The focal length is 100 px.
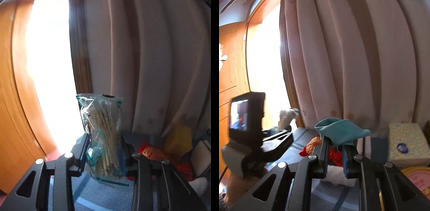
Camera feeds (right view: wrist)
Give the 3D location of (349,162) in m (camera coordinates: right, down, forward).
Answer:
(0.020, 0.046, 0.070)

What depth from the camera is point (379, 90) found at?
21.2 centimetres

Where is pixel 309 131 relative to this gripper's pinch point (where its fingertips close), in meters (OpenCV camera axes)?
(-0.067, 0.048, 0.220)

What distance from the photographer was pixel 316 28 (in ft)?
0.696

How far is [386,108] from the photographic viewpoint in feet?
0.715

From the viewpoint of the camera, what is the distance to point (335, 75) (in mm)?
257

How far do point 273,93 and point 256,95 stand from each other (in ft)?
3.360

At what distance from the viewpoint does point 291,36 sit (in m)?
0.230

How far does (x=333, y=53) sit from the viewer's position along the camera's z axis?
23.4 cm

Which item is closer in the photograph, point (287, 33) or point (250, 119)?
point (250, 119)

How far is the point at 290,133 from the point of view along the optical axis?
147 millimetres

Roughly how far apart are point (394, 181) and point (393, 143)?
13.7 cm

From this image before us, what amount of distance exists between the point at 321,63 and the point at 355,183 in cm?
28.0

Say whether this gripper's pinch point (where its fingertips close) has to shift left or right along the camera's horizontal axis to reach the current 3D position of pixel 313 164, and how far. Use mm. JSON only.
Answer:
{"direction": "left", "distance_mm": 23}

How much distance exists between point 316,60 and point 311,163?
0.782 feet

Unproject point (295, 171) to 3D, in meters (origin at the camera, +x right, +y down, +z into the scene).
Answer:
(-0.024, 0.051, 0.064)

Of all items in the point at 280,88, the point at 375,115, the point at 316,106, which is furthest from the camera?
the point at 280,88

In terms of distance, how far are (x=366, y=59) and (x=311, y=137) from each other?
0.903 ft

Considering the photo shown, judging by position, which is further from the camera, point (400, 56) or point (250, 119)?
point (400, 56)

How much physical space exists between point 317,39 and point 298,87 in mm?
155

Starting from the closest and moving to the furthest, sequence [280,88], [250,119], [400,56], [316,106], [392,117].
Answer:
1. [250,119]
2. [400,56]
3. [392,117]
4. [316,106]
5. [280,88]

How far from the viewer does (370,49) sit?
18.4 cm

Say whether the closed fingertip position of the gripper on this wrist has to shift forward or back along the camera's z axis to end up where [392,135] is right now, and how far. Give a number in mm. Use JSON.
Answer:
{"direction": "forward", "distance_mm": 38}

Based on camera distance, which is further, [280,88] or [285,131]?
[280,88]

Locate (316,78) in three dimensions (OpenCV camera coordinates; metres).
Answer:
(-0.023, -0.072, 0.263)

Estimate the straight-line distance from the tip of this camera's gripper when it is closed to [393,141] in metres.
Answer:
0.121

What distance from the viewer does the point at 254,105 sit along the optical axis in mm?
95
